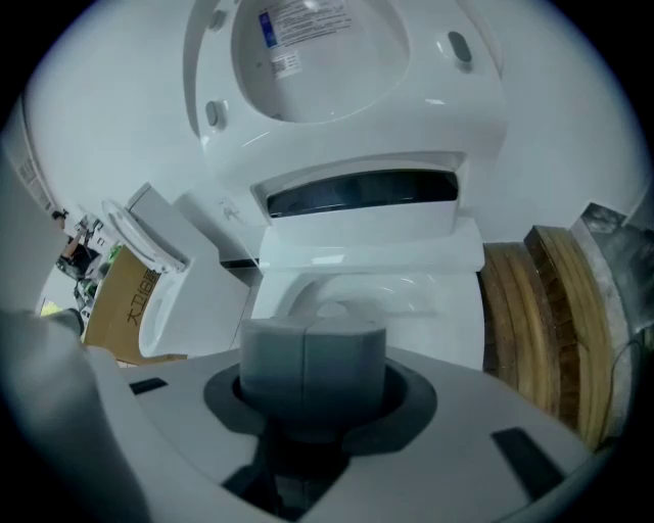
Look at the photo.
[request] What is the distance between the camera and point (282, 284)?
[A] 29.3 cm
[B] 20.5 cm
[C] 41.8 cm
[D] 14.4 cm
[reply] [A]
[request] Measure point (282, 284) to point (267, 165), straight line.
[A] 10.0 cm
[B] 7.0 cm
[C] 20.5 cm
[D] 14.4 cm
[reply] [C]
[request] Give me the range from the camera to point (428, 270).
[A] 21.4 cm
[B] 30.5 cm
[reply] [A]
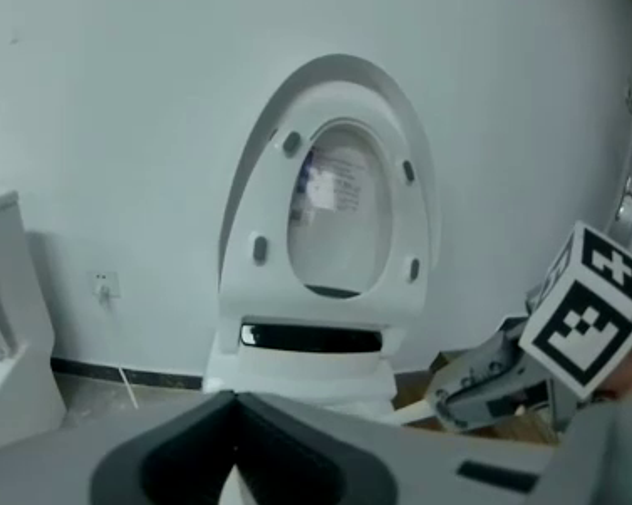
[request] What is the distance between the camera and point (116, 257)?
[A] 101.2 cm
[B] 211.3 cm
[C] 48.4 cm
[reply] [C]
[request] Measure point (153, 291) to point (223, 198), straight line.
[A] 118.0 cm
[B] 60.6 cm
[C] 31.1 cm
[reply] [C]
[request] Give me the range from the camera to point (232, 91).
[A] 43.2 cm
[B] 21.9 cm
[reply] [A]
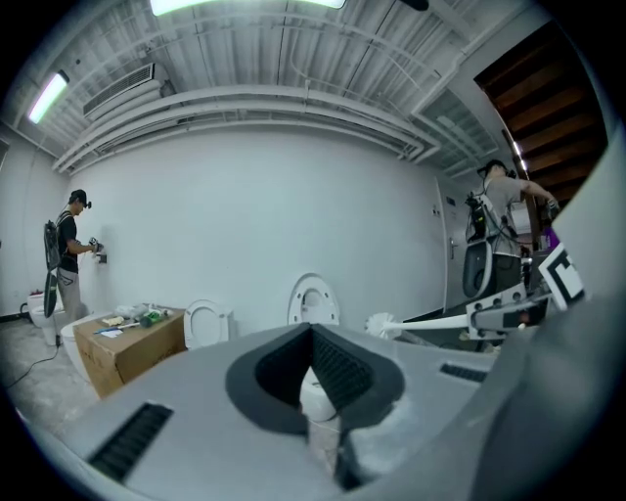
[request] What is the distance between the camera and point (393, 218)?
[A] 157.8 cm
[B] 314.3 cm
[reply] [A]
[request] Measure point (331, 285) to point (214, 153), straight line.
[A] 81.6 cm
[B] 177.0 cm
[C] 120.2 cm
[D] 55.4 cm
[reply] [B]
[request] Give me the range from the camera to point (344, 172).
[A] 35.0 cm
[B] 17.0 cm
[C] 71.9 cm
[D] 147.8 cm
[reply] [D]
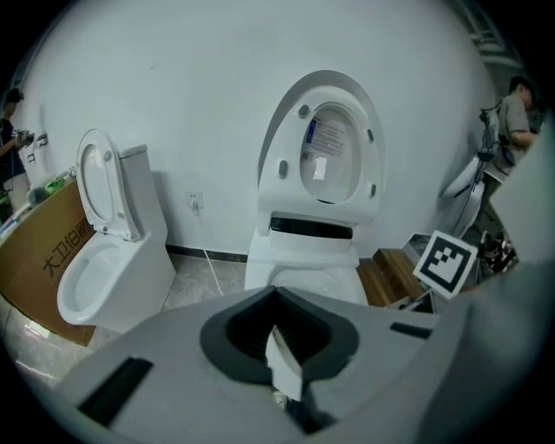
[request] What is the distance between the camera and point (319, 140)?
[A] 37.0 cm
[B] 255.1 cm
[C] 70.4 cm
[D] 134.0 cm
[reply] [A]
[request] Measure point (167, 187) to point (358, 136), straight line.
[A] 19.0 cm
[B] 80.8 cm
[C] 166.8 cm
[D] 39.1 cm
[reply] [B]
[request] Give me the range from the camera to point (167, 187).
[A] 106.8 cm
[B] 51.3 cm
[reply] [B]
